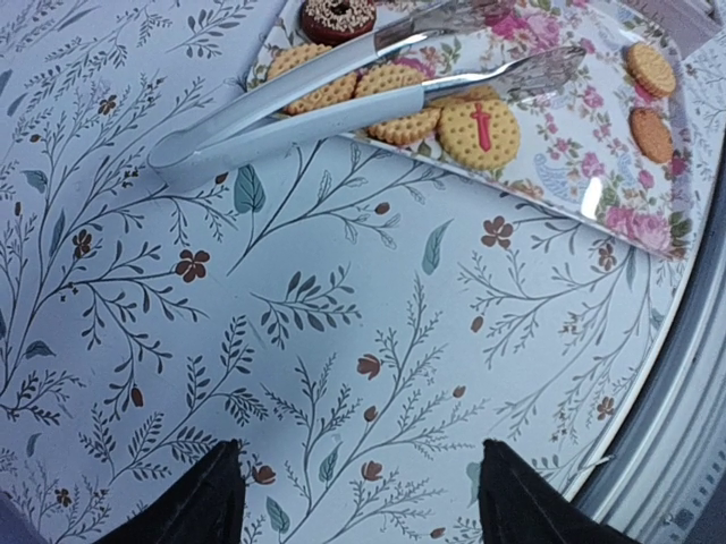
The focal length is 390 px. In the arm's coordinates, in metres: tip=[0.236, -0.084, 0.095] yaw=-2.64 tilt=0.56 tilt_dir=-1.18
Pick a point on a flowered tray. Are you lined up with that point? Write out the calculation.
Flowered tray: pixel (581, 167)
Spot straight below the gripper: (348, 391)
Offset right in the picture ≈ 0.143 m
Offset up in the picture ≈ 0.125 m
Picture right, in the arm's axes = (cos(yaw), sin(yaw)) = (cos(-2.64), sin(-2.64)) = (-0.877, -0.481)
Picture up, in the arm's axes = (-sin(yaw), cos(yaw)) = (0.481, -0.877)
Move = offset right × picture right + offset up × picture up = 0.143 × (-0.877, -0.481) + 0.125 × (0.481, -0.877) = (-0.065, -0.178) m
New position = tip + move = (0.236, -0.084) + (-0.065, -0.178) = (0.171, -0.262) m
Distance to move = √((-0.065)² + (-0.178)²) = 0.189 m
Lined up (within 0.02 m)? 0.189 ≥ 0.02, so no
